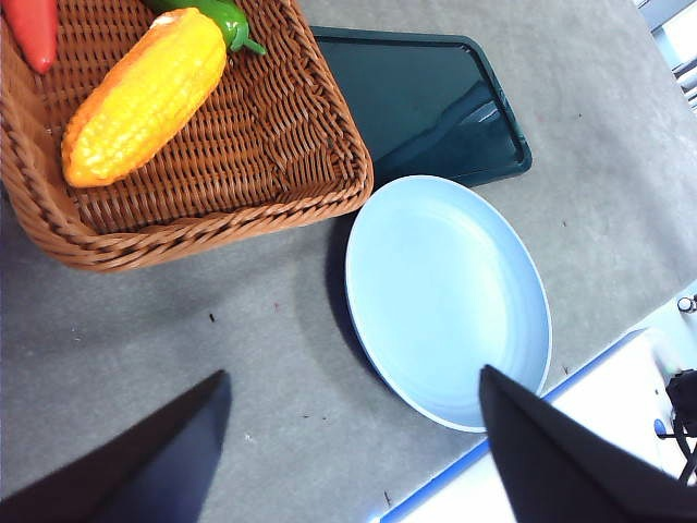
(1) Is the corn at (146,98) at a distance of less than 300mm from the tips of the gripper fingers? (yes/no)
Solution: yes
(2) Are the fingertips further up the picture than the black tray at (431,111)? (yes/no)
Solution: no
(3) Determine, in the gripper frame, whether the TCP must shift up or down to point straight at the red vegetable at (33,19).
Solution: up
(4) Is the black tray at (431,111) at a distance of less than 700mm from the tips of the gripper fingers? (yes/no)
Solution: yes
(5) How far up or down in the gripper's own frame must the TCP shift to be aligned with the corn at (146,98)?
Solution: 60mm up
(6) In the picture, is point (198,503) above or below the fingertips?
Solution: below
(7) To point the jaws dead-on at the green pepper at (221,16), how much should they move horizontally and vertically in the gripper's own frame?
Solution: 88mm left, 107mm up
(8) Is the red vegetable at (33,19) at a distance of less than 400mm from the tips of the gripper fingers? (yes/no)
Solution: yes
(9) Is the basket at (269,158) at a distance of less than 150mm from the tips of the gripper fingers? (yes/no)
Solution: no
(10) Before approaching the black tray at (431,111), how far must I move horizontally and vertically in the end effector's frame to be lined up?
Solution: 71mm right, 40mm up
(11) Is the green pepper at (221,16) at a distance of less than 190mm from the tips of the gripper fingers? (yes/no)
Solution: no
